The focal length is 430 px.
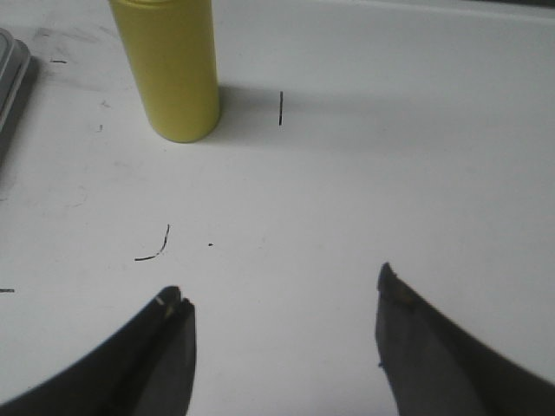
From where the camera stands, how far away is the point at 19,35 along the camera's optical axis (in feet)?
1.334

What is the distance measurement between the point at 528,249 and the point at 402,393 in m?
0.306

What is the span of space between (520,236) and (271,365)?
0.744 ft

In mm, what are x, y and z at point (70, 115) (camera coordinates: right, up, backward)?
(-177, 71, -373)

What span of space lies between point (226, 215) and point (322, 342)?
0.397 feet

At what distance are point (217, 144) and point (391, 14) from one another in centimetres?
24.4

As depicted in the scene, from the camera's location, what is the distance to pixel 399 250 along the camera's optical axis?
33.9cm

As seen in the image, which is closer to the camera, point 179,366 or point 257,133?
point 179,366

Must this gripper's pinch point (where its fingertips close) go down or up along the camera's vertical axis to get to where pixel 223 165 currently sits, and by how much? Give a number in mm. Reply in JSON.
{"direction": "up", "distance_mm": 59}

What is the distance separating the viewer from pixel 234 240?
33.4 cm

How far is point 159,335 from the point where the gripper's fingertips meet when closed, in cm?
3.9

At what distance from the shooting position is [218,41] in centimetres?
42.4

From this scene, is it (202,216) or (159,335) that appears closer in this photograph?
(159,335)

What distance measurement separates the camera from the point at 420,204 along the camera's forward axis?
0.359m

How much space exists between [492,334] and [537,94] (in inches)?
9.80

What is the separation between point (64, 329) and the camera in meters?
0.297

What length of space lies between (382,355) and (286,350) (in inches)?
7.95

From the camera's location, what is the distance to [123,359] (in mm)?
77

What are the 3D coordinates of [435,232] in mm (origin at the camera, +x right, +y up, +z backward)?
(131, -28, -349)

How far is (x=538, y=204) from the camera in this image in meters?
0.367

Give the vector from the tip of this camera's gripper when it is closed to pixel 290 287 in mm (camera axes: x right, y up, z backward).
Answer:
(8, -35, -204)

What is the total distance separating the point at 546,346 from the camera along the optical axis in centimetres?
31.3

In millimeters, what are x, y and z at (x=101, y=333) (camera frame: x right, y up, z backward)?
(-120, -94, -298)

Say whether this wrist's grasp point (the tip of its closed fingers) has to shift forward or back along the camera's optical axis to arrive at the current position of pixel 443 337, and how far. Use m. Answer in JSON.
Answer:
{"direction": "back", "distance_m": 0.034}

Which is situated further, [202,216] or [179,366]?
[202,216]

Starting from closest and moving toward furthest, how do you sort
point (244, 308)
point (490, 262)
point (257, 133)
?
point (244, 308) → point (490, 262) → point (257, 133)

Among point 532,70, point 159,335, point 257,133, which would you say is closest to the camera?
point 159,335
